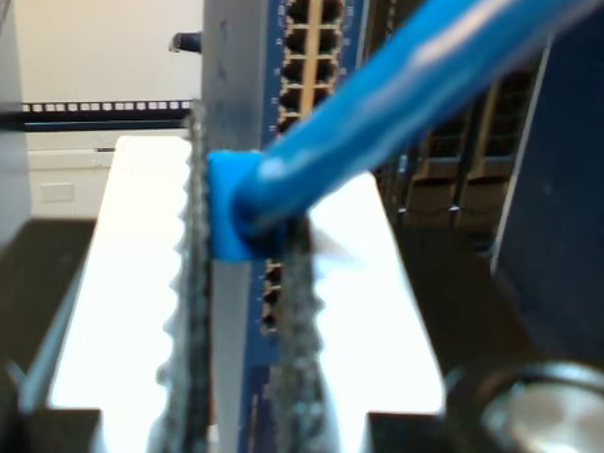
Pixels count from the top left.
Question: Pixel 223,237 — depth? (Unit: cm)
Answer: 10.7 cm.

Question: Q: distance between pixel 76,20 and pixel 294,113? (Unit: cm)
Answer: 271.7 cm.

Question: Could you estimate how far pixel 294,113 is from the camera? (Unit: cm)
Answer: 39.3 cm.

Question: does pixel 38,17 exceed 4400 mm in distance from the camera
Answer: Nope.

